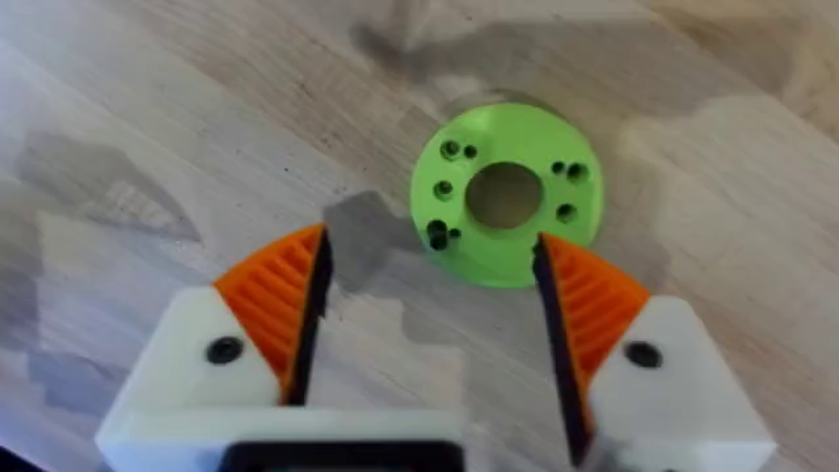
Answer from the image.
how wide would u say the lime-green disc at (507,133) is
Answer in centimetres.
8.7

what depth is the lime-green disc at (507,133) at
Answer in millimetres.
214

